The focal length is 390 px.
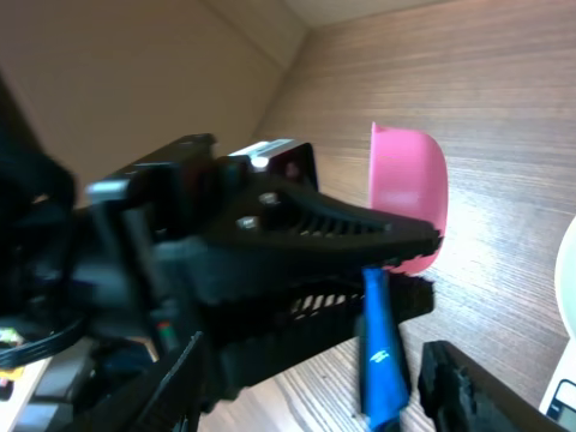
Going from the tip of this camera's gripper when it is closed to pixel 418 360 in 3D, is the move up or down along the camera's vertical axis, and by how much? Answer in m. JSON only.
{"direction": "down", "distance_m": 0.116}

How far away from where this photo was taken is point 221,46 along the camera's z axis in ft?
2.622

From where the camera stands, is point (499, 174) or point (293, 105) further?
point (293, 105)

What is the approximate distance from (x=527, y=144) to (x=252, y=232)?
38.6 centimetres

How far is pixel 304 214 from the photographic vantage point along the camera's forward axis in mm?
150

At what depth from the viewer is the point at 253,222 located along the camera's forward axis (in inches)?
5.14

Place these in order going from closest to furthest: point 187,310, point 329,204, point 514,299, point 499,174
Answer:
point 187,310 < point 329,204 < point 514,299 < point 499,174

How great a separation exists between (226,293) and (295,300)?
0.092ft

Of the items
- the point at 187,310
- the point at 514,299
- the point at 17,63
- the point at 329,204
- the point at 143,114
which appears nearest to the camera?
the point at 187,310

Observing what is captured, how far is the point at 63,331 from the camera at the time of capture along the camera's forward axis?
0.500 feet

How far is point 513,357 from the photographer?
1.082ft

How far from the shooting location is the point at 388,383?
0.307ft

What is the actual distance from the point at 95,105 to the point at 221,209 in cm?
69.1

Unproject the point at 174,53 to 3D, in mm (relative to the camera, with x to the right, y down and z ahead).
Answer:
(-216, -313, 763)

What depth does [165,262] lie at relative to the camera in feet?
0.395

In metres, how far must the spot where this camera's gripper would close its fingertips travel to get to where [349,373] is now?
0.392

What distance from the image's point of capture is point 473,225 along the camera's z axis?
1.327 ft

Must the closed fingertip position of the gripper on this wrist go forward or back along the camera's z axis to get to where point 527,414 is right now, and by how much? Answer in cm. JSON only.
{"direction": "back", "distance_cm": 3.7}

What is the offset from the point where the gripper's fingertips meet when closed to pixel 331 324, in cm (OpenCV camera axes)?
(0.8, 0.3, 4.1)

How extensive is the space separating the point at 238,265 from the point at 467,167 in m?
0.396

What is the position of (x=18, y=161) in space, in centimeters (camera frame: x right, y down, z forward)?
(-10.3, -2.1, 15.7)

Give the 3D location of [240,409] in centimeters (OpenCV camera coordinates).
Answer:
(-6.8, 28.1, 56.9)

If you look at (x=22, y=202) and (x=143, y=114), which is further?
(x=143, y=114)

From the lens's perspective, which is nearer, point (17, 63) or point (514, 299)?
point (514, 299)

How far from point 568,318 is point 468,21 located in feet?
1.499

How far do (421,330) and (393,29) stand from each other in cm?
50.3

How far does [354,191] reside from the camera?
1.844 feet
